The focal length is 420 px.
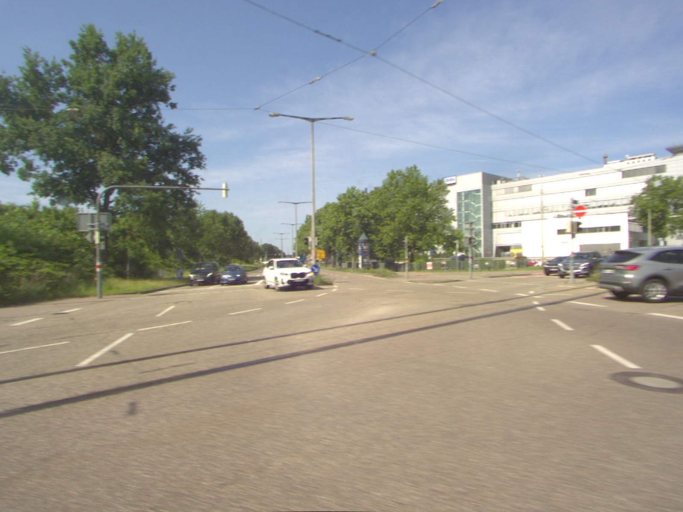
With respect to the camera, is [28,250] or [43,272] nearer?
[43,272]

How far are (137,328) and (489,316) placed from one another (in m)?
8.62

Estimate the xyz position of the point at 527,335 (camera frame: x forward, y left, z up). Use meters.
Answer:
(8.12, -3.52, -1.45)

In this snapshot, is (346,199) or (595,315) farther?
(346,199)

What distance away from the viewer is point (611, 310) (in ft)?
38.1

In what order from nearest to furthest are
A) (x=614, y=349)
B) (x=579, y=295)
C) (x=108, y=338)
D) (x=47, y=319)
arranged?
1. (x=614, y=349)
2. (x=108, y=338)
3. (x=47, y=319)
4. (x=579, y=295)

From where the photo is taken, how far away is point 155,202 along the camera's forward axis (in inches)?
1316

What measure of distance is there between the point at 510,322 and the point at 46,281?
70.4ft

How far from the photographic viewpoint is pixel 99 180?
114ft

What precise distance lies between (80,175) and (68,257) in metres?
13.0

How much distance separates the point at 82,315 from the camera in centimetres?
1236

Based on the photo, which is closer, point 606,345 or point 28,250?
point 606,345

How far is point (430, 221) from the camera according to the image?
63558mm

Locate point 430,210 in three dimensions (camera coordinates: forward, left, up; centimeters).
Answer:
(6264, -1297, 651)

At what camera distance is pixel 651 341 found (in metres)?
7.50

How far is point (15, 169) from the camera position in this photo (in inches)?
1265

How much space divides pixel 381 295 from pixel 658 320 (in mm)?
9306

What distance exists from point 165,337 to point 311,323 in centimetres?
325

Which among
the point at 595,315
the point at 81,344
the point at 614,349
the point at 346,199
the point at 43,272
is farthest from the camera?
the point at 346,199

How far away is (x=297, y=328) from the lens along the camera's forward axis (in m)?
9.26

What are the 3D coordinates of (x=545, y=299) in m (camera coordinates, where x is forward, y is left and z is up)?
(14.74, -6.99, -1.44)

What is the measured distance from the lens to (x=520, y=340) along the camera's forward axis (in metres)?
7.65

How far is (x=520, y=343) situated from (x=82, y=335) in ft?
28.8
